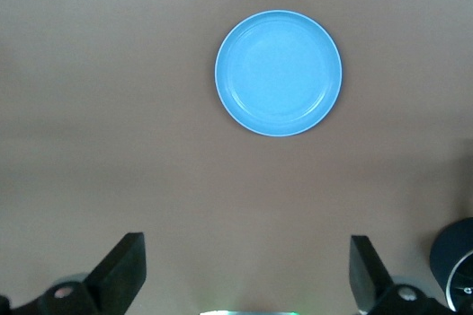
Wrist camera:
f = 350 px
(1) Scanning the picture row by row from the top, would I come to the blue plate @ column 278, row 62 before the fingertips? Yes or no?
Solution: yes
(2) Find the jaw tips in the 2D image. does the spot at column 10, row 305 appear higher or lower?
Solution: lower
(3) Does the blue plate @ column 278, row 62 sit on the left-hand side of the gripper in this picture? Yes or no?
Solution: no
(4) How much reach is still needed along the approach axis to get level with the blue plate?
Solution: 40.3 cm
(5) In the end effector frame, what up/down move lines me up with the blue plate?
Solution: 10.1 cm up
